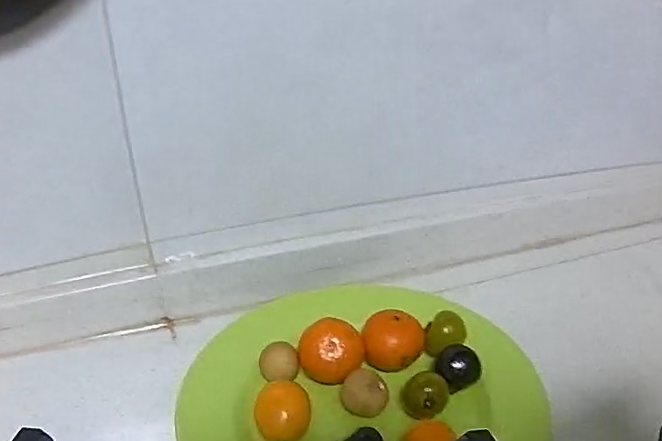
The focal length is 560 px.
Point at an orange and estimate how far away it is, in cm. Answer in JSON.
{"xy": [332, 348], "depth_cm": 32.8}
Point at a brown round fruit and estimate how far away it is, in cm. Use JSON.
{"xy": [362, 392], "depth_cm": 30.7}
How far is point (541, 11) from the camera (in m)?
0.354
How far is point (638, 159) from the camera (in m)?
0.452
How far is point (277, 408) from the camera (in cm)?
29.7
